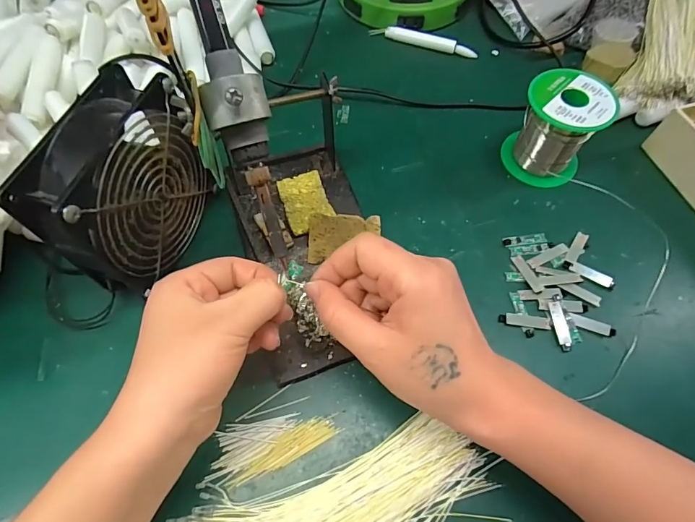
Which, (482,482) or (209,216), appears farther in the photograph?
(209,216)

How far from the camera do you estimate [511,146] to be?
1.229 ft

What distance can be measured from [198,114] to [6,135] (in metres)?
0.210

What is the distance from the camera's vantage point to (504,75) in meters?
0.420

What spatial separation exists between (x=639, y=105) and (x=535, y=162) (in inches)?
4.72

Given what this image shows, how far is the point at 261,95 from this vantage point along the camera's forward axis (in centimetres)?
19.1

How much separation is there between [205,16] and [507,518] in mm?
317

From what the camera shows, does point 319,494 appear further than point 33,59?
No

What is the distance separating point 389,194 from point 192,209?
16.5cm

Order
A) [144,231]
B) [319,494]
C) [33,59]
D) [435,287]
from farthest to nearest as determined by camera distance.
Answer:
[33,59] → [144,231] → [319,494] → [435,287]

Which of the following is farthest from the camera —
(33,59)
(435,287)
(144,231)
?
(33,59)

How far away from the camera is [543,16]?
0.440 meters

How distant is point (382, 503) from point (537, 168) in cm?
29.8

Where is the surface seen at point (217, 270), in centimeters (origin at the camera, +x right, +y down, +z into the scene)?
(-7.6, 0.6, 23.5)

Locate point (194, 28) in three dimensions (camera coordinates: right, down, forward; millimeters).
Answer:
(-154, -234, 405)

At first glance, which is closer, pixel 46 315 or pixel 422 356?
pixel 422 356

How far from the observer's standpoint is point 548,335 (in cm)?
29.7

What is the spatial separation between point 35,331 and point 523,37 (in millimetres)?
531

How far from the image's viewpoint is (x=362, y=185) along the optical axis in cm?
36.0

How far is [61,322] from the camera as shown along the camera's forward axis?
11.64 inches

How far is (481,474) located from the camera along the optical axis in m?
0.251

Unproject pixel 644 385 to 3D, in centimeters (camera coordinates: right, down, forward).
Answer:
(20.9, 8.8, 28.4)

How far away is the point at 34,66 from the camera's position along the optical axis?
334mm
